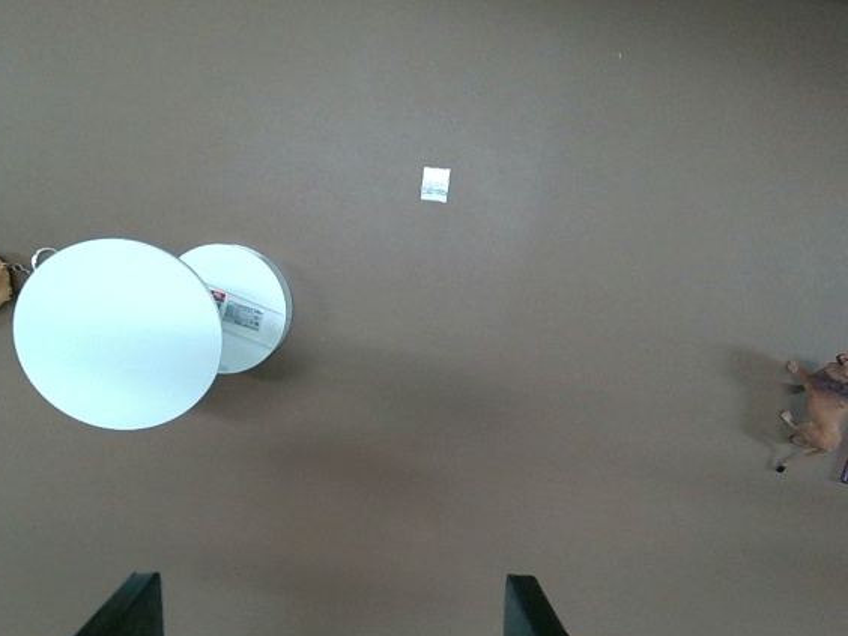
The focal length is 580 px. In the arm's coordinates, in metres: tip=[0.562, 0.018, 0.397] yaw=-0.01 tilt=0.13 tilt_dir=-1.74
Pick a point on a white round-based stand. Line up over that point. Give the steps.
White round-based stand: at (248, 286)
Where the gripper would land: (369, 340)
Error right in the image: about -0.106 m
Error up in the image: about 0.056 m
Image right, in the arm's axes = (cos(yaw), sin(yaw)) = (cos(-0.01), sin(-0.01)) = (1.000, -0.010)
Image up, in the arm's axes = (-sin(yaw), cos(yaw)) = (0.010, 1.000)
Move = error right * image right + error up * image up = -0.106 * (1.000, -0.010) + 0.056 * (0.010, 1.000) = (-0.105, 0.057) m
New position = tip + move = (0.562, 0.018) + (-0.105, 0.057) = (0.457, 0.075) m
Length of the move = sqrt((-0.105)^2 + 0.057^2) = 0.119 m
Lined up already (within 0.02 m)? 0.119 >= 0.02, so no
